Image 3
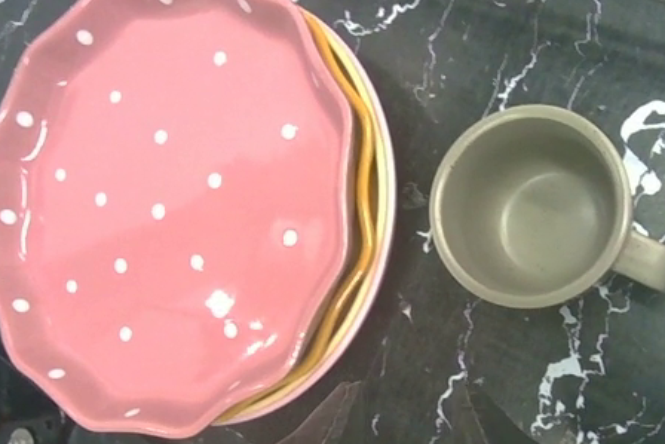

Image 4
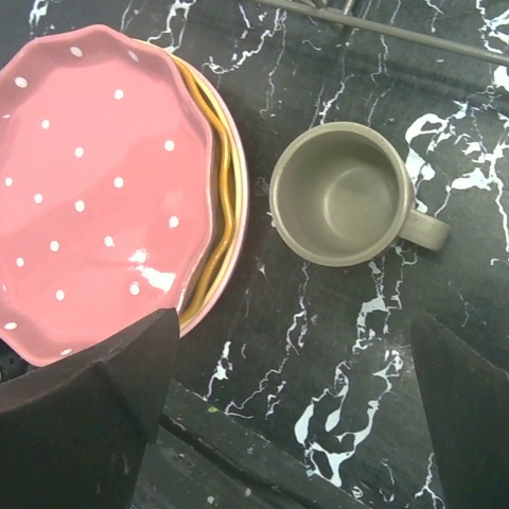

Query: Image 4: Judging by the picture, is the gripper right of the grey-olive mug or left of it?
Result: left
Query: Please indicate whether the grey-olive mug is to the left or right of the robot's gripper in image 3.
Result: right
